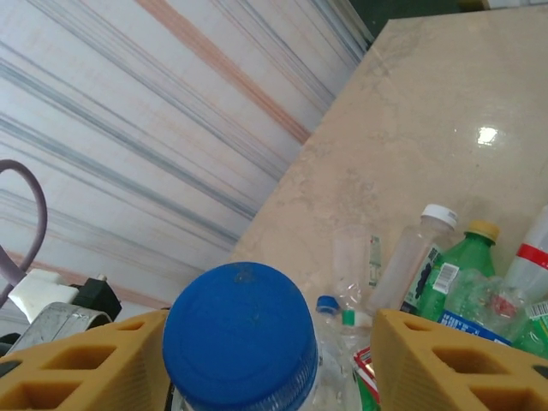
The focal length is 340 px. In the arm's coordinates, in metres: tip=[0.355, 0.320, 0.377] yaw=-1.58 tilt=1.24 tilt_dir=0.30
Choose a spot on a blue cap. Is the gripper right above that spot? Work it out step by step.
Blue cap: at (238, 335)
Going straight down, the gripper lands at: (274, 325)
Error right in the image ≈ 0.004 m
Error up in the image ≈ -0.007 m
Image right, in the arm's axes = (cos(yaw), sin(yaw)) = (cos(-1.58), sin(-1.58)) = (-0.009, -1.000)
Image up, in the arm's axes = (-sin(yaw), cos(yaw)) = (1.000, -0.009)
Move = error right · image right + error up · image up = 0.004 · (-0.009, -1.000) + (-0.007) · (1.000, -0.009) = (-0.007, -0.004) m
Goal = tip + move = (0.355, 0.320) + (-0.007, -0.004) = (0.348, 0.316) m
Length of the move = √((-0.007)² + (-0.004)²) = 0.008 m
Lined up (within 0.02 m)? 0.008 < 0.02, so yes
